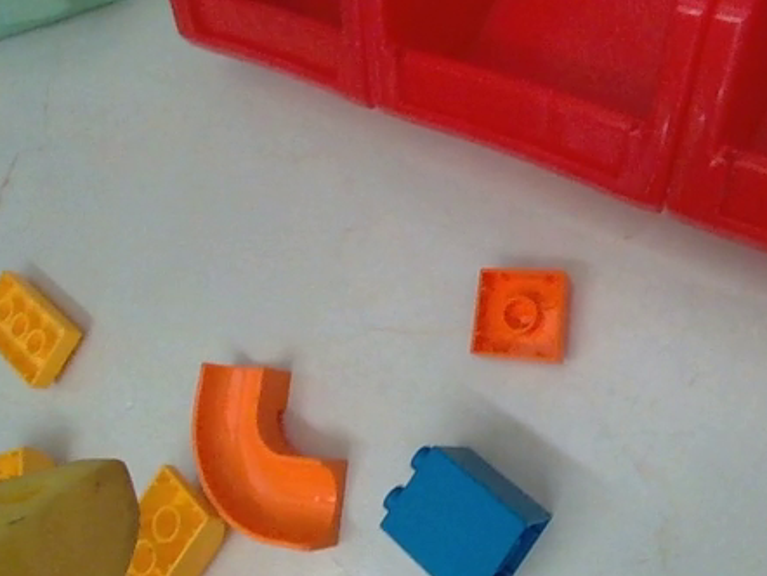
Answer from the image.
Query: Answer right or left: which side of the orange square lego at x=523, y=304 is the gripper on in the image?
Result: Left
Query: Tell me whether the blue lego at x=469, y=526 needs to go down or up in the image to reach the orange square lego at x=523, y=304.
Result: Up
